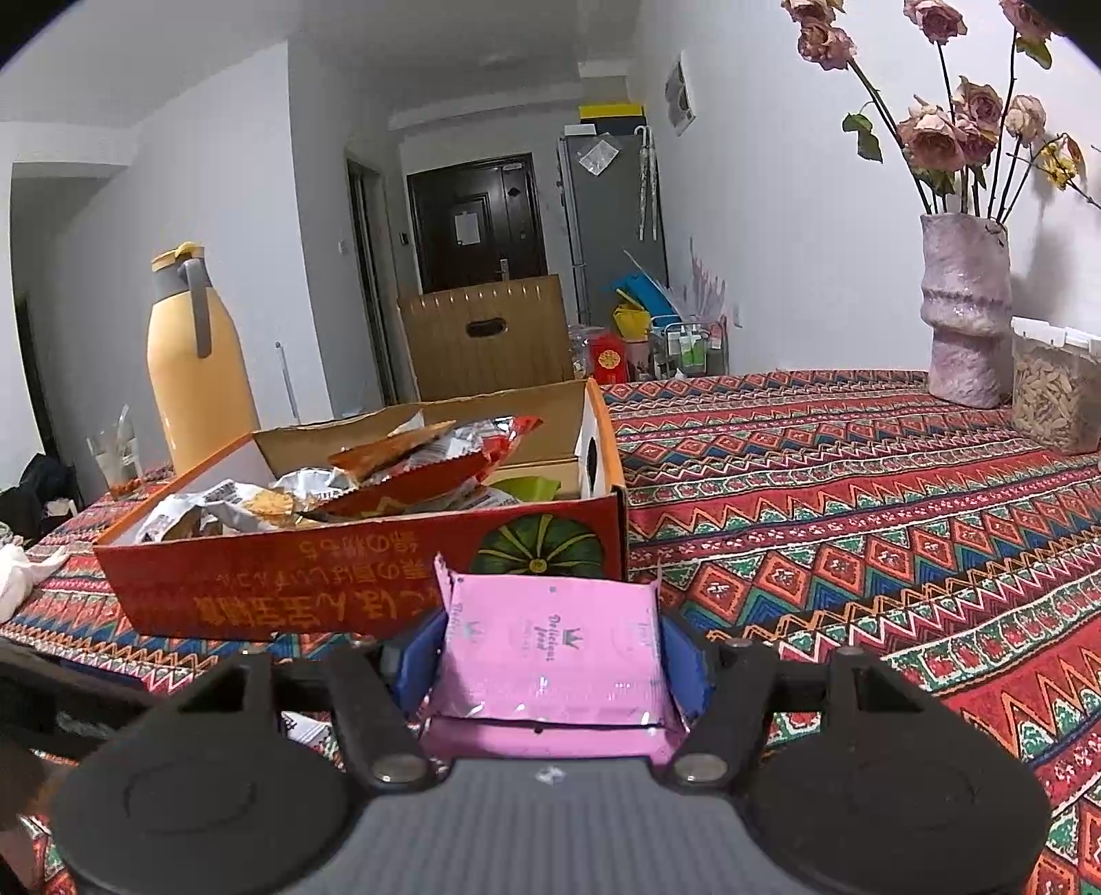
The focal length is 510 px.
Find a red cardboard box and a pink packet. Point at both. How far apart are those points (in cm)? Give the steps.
Red cardboard box: at (353, 576), depth ≈ 22.1 cm
Pink packet: at (552, 650), depth ≈ 12.3 cm
Offset in the image plane ≈ 9.1 cm
Depth offset = 22.1 − 12.3 = 9.8 cm
Straight-line distance = √(offset in the image plane² + depth offset²) = √(9.1² + 9.8²) = 13.4 cm
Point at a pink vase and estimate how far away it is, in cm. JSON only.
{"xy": [965, 287], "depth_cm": 41.3}
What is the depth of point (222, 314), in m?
0.527
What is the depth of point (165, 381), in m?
0.499
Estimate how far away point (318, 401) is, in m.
2.657
